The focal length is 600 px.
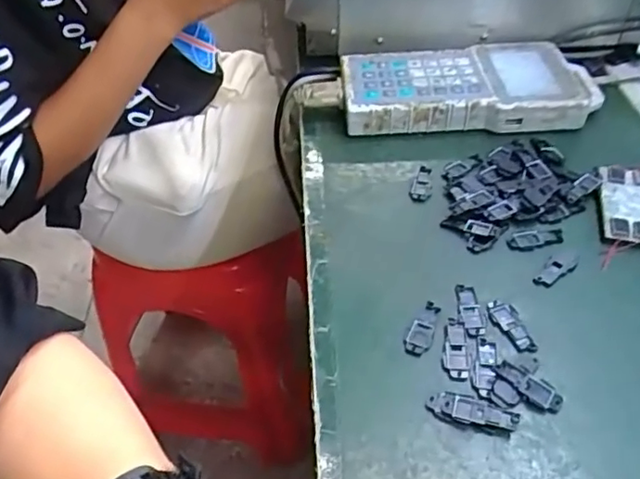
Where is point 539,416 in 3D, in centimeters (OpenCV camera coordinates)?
(12.0, 9.7, 33.0)

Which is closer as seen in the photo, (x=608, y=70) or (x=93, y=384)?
(x=93, y=384)

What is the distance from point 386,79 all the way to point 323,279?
21.6 cm

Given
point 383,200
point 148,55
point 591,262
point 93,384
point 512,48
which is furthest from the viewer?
point 148,55

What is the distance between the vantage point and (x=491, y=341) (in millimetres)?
365

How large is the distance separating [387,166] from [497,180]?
0.086m

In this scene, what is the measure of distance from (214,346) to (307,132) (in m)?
0.724

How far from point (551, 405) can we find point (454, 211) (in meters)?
0.157

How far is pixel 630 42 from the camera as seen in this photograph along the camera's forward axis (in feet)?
1.881

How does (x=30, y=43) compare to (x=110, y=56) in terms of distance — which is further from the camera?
(x=110, y=56)

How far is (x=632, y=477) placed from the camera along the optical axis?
306 millimetres

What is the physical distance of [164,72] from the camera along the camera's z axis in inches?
27.51

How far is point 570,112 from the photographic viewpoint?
0.497m

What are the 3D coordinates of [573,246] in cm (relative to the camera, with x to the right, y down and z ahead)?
(17.6, 0.5, 41.7)

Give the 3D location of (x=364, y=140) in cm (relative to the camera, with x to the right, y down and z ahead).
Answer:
(3.7, -8.4, 51.1)

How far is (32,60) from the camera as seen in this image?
22.70 inches

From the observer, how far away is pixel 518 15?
57.2cm

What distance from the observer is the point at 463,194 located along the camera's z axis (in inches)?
17.77

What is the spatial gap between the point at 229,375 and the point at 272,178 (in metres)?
0.591

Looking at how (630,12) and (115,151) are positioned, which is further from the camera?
(115,151)

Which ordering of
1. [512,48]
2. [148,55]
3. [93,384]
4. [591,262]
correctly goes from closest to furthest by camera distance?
[93,384], [591,262], [512,48], [148,55]

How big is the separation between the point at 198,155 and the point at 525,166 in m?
0.366

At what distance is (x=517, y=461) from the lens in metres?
0.314
